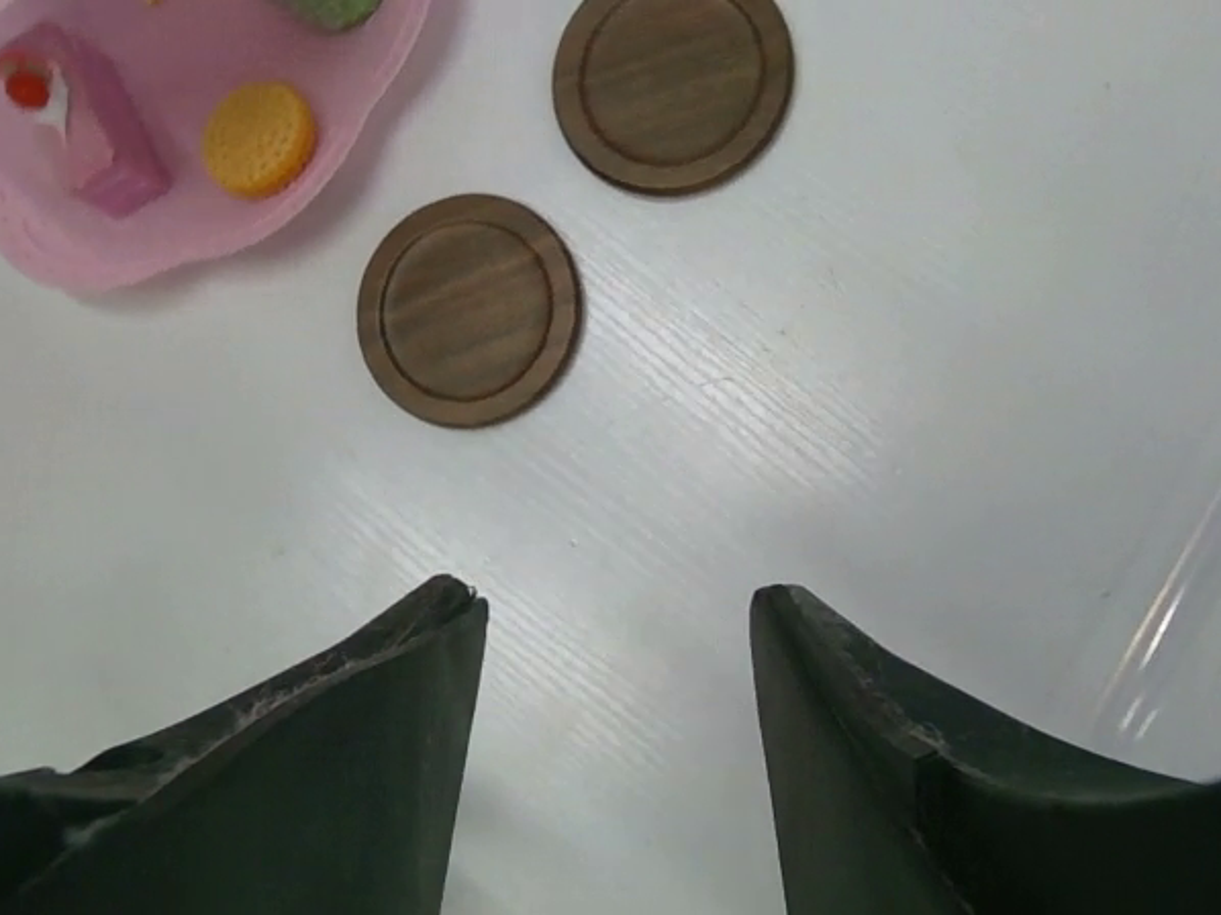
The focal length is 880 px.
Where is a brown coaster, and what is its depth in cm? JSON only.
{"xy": [472, 301], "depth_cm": 33.6}
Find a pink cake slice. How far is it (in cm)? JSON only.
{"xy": [117, 178], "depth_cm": 34.3}
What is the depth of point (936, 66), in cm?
31.2
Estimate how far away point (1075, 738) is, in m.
0.300
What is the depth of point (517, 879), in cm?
33.4
